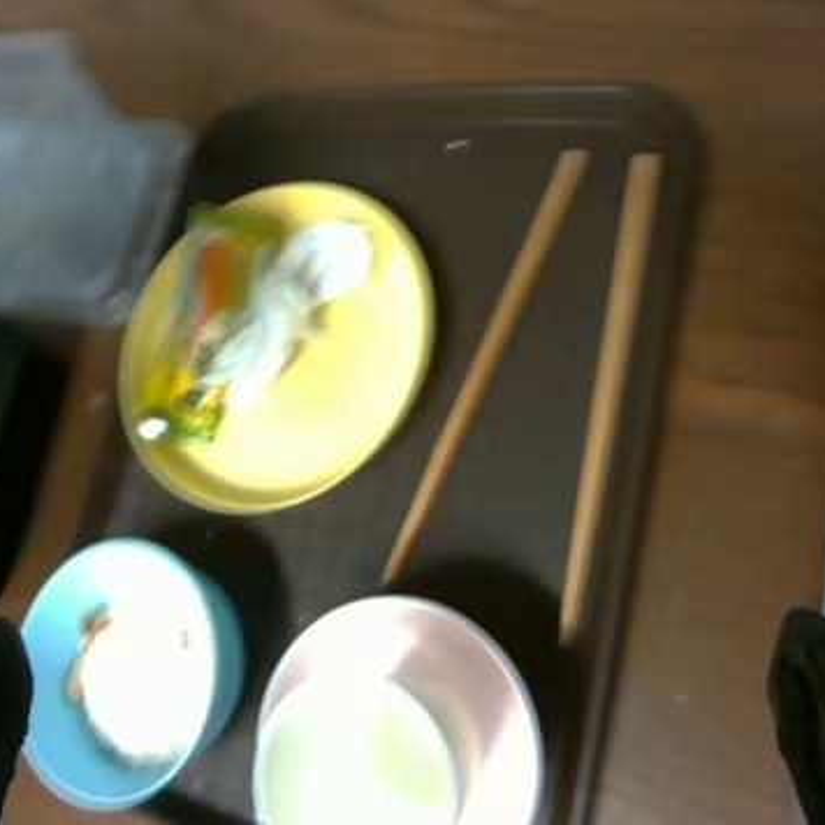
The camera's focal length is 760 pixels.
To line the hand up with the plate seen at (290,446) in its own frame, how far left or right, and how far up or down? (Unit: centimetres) 5 centimetres to the left, then 12 centimetres down.
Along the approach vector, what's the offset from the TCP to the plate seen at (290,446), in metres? 0.29 metres.
